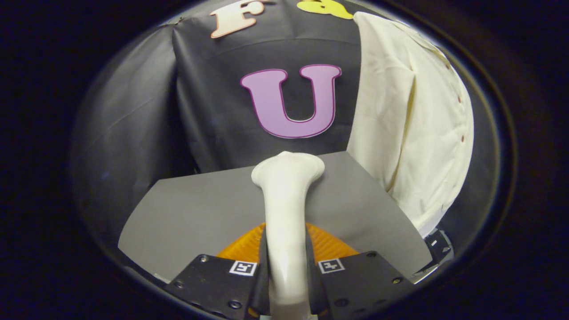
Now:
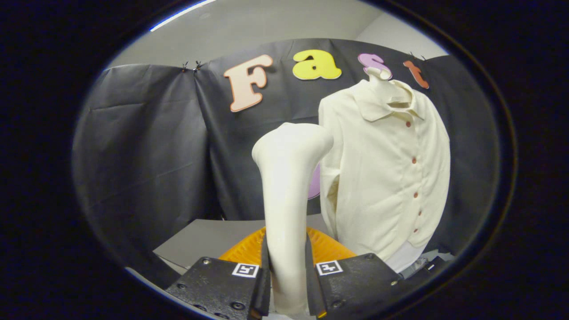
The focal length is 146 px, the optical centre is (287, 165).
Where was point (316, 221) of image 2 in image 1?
[345, 164]
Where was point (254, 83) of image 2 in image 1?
[247, 12]
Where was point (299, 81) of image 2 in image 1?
[304, 12]
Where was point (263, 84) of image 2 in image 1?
[259, 12]
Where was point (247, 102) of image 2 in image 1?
[234, 26]
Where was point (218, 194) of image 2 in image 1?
[187, 139]
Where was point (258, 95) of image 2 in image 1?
[251, 19]
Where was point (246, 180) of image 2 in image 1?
[225, 116]
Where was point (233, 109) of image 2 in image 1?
[214, 36]
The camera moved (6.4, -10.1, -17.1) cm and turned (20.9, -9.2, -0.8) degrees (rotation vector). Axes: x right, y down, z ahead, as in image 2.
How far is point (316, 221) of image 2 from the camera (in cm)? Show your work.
In image 1: (345, 164)
Lens distortion: too large to triangulate
Depth by eye: about 39.6 cm
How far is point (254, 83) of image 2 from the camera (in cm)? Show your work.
In image 1: (247, 12)
Lens distortion: too large to triangulate
Depth by eye: about 56.8 cm
